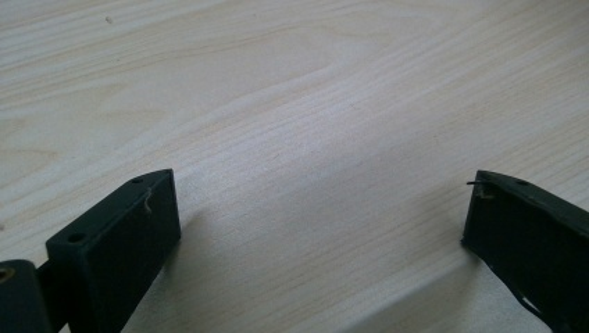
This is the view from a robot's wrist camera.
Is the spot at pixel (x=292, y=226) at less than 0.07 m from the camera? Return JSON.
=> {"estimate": false}
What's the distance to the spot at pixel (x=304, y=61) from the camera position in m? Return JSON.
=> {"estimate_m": 0.134}
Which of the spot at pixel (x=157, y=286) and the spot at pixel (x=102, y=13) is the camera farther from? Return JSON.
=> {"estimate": "spot at pixel (x=102, y=13)"}
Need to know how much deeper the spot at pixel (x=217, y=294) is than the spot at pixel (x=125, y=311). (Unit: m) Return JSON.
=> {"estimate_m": 0.032}
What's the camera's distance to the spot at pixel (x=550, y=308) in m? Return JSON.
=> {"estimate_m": 0.062}
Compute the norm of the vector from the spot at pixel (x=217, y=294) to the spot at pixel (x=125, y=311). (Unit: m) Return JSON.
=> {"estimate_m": 0.035}
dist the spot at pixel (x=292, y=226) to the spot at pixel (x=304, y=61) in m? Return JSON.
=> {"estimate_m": 0.074}
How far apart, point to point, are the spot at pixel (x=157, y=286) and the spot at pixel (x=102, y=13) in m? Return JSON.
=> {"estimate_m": 0.136}
